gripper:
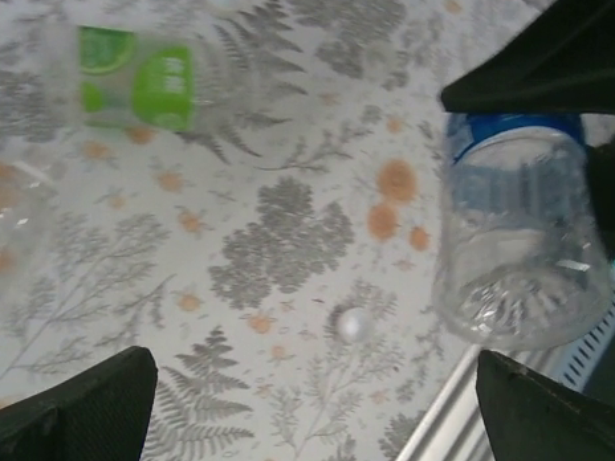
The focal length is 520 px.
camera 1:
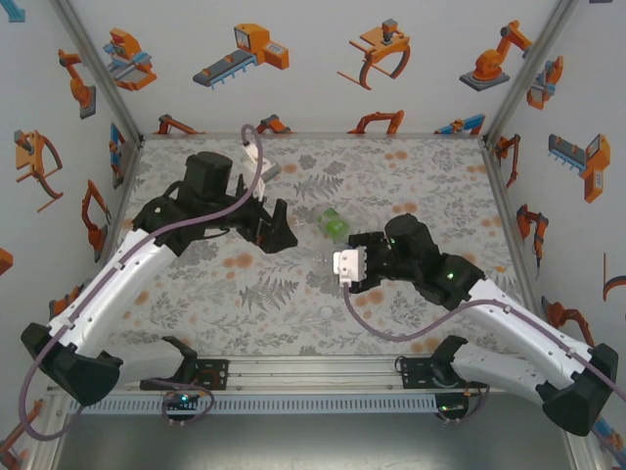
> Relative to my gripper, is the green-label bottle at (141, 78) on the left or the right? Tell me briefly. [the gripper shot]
Pretty sure it's left.
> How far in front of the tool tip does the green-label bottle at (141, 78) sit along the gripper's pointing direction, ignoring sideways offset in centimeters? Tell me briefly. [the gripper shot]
Estimated 24.9 centimeters.
